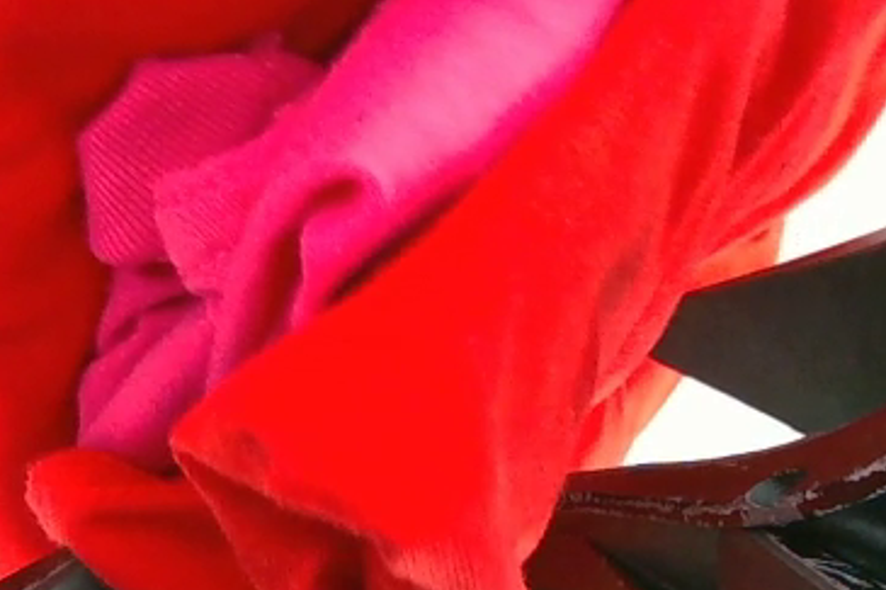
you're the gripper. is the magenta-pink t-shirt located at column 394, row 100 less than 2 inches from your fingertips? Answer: No
